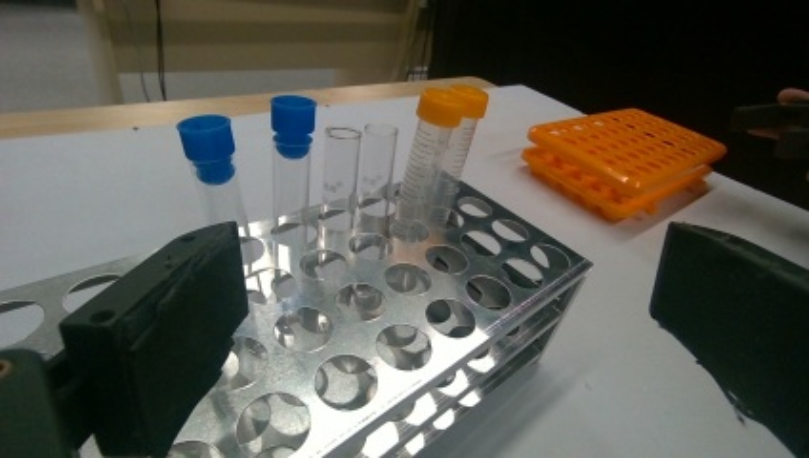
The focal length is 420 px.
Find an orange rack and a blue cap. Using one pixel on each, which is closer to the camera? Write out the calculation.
Orange rack: at (619, 157), depth ≈ 39.3 cm
Blue cap: at (207, 134), depth ≈ 12.6 cm
Depths: 12.6 < 39.3
Answer: blue cap
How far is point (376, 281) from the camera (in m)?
0.160
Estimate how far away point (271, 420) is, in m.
0.114
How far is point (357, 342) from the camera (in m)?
0.137
